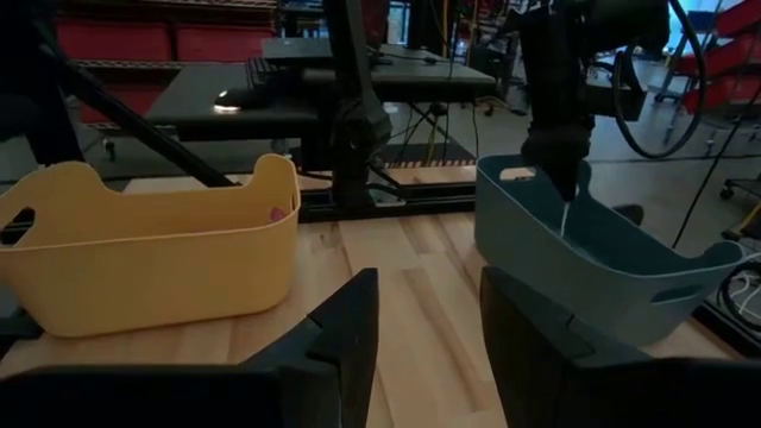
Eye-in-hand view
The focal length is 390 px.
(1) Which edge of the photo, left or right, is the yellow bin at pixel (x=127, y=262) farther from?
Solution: Right.
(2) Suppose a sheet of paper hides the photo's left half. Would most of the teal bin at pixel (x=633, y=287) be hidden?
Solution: No.
